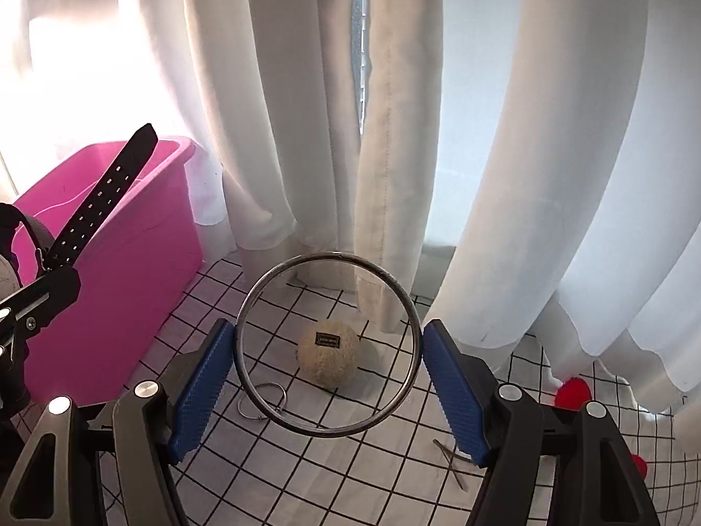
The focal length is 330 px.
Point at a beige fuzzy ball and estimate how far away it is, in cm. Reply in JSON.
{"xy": [327, 347], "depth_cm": 31.4}
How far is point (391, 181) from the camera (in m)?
0.26
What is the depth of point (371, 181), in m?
0.27
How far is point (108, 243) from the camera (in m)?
0.25
